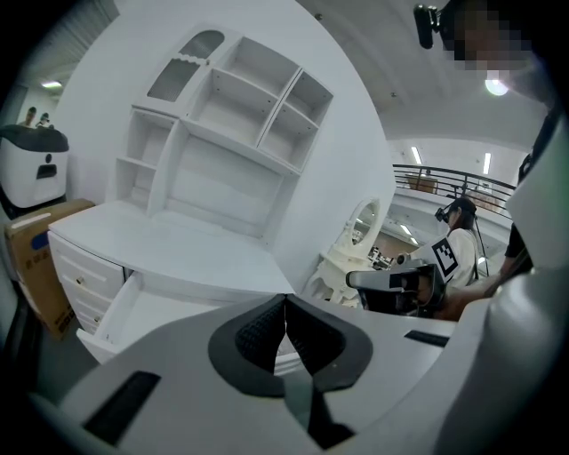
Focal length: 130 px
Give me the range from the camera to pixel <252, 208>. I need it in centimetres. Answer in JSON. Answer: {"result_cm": 92.8}
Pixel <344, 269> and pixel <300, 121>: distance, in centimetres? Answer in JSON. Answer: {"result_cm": 119.2}
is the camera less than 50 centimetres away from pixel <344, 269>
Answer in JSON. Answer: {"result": false}
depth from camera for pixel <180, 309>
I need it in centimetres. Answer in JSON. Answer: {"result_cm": 34.3}
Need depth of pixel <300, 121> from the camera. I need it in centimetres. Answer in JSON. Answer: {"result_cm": 68.0}
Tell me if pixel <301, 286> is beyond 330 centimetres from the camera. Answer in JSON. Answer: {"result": false}
